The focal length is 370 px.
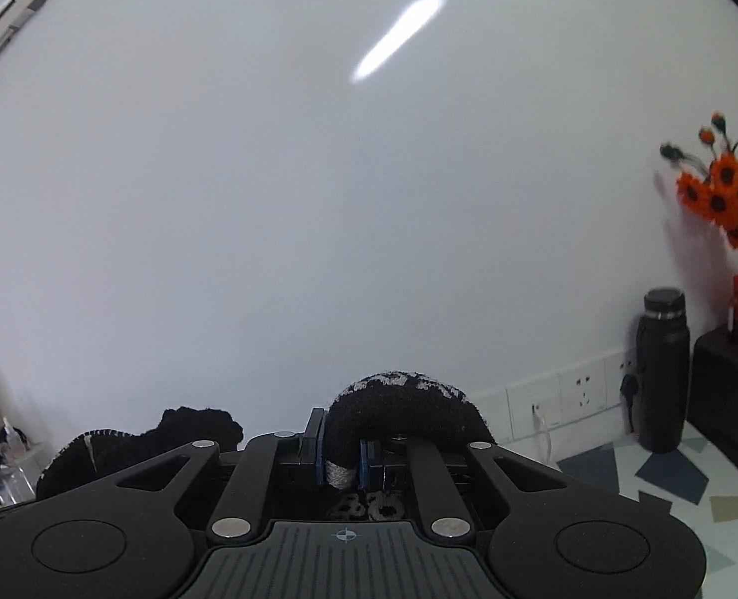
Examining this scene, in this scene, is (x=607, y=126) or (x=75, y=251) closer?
(x=607, y=126)

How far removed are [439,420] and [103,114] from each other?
0.753 m

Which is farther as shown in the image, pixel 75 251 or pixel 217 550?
pixel 75 251

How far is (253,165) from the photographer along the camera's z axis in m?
0.503

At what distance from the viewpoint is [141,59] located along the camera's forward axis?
1.587 ft

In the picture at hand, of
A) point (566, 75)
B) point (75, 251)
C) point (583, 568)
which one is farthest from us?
point (75, 251)

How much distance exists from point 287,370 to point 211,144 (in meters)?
0.367

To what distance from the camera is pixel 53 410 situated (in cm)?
62.1

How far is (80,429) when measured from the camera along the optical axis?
620 millimetres

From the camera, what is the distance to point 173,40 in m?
0.475

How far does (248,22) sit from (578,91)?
1.717 feet

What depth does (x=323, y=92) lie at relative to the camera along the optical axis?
1.571 feet

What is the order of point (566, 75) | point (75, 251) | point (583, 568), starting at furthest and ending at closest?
point (75, 251)
point (566, 75)
point (583, 568)

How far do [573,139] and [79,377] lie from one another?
0.989 meters

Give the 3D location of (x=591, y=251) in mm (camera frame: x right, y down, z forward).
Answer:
(321, -74, 472)

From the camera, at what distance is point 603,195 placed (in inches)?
18.05

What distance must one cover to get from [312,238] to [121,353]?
0.418 meters

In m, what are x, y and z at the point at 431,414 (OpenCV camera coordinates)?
(0.017, 0.030, 0.096)

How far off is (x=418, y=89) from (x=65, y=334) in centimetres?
78.8

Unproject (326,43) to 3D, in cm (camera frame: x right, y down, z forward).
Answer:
(-5.6, -38.7, 46.5)

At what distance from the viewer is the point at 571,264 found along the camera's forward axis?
0.478 m

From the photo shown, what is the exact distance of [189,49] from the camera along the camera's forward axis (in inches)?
18.79
